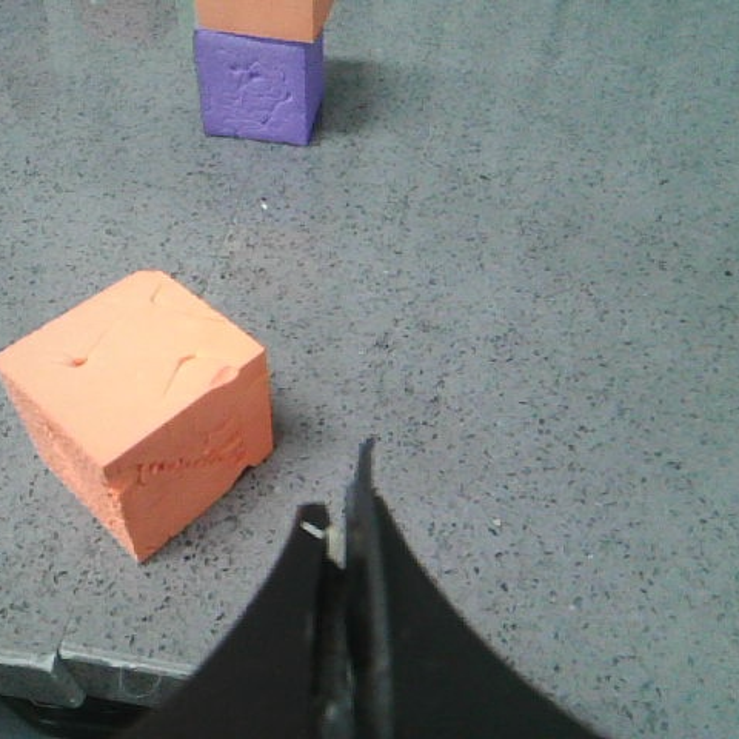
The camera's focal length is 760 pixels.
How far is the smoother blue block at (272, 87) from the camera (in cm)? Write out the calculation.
True size: about 6.7 cm
Endpoints: (199, 84), (322, 90)
Size in the image = sqrt((322 - 199)^2 + (90 - 84)^2) = 123 px
Distance = focal length * true size / size in the image = 760 * 6.7 / 123 = 41.4 cm
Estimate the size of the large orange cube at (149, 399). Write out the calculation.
True size: about 8.2 cm
Endpoints: (72, 308), (226, 490)
Size in the image = sqrt((226 - 72)^2 + (490 - 308)^2) = 238 px
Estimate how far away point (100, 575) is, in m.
0.255
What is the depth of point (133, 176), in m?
0.403
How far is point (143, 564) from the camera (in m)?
0.257
